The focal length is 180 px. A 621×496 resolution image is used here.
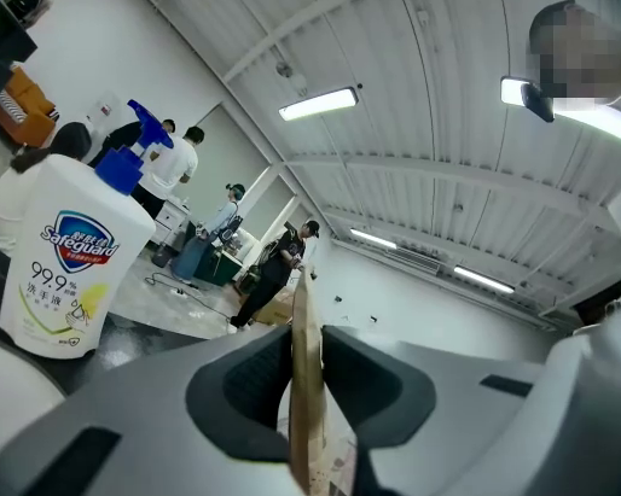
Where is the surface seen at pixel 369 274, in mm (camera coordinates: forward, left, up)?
(4480, -1475, -676)

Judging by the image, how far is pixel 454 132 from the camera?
1338 mm

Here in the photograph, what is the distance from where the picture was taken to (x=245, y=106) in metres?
2.397

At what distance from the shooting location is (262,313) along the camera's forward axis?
8.690ft

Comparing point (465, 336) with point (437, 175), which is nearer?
point (437, 175)

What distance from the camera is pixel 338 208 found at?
431.0 centimetres

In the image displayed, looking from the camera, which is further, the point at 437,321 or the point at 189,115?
the point at 437,321

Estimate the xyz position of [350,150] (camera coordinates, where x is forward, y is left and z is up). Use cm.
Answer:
(245.5, -60.2, 144.0)

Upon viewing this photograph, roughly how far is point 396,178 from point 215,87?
10.506 feet

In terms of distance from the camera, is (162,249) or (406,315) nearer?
(162,249)

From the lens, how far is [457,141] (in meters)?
1.405

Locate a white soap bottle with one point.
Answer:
(67,261)

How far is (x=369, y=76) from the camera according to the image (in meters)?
1.344

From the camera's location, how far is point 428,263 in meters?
3.613

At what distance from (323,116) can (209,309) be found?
2726 mm

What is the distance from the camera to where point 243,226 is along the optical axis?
11.498 ft

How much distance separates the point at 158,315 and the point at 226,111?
3.150m

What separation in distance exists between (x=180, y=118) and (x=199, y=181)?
1055 mm
